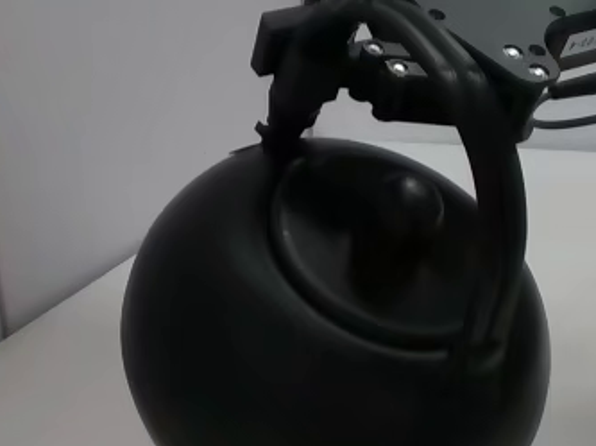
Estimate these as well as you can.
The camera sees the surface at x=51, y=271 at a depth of 63.8 cm.
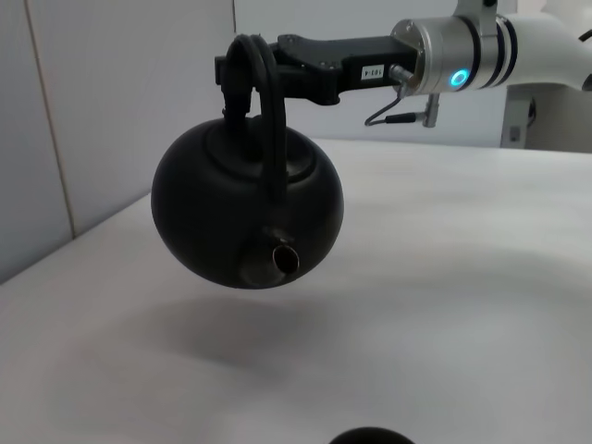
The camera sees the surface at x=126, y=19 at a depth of 61.4 cm.
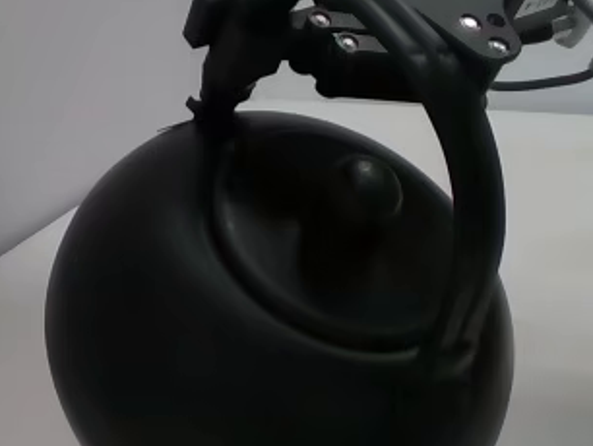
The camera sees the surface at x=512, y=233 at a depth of 65.8 cm.
